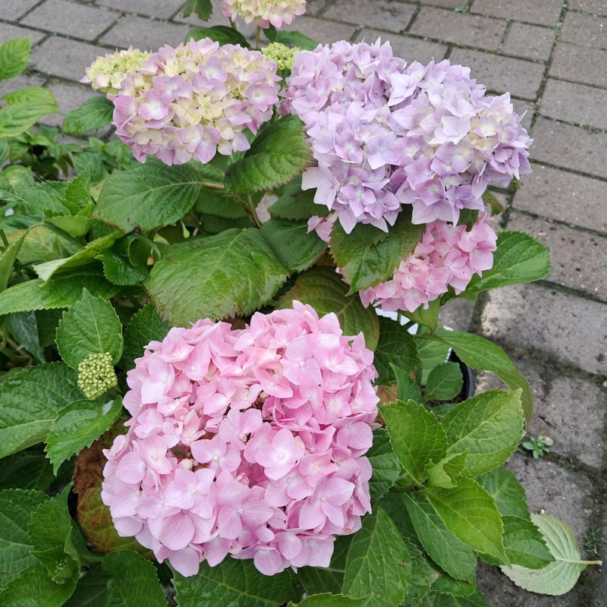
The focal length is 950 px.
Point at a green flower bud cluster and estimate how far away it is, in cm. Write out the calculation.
Position in the image: (96, 375)
Edges: (88, 398), (105, 352)
Size in the image = √((105 - 88)² + (398 - 352)²) = 49 px
True size ≈ 3.3 cm
Distance from the camera = focal length × true size / size in the image = 950 × 3.3 / 49 = 64.0 cm
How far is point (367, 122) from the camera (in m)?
0.622
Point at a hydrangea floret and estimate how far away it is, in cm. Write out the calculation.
Position in the image: (245, 442)
Edges: (120, 533), (370, 351)
Size in the image = √((370 - 120)² + (533 - 351)²) = 309 px
True size ≈ 18.0 cm
Distance from the camera = focal length × true size / size in the image = 950 × 18.0 / 309 = 55.3 cm
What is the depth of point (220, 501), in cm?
53.3
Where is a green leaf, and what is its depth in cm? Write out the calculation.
Position in the image: (215, 276)
Edges: (151, 293), (280, 262)
Size in the image = √((280 - 151)² + (293 - 262)²) = 133 px
True size ≈ 9.3 cm
Distance from the camera = focal length × true size / size in the image = 950 × 9.3 / 133 = 66.4 cm
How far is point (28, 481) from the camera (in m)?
0.731
